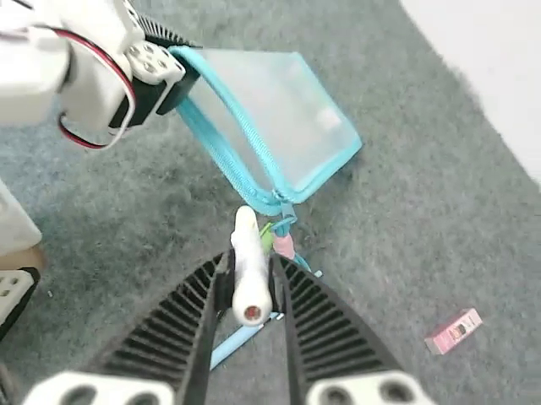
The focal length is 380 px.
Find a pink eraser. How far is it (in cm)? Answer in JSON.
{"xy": [452, 332], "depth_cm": 37.1}
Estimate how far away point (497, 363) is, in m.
0.380
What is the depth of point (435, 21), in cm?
48.4
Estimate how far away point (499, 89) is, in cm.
46.4
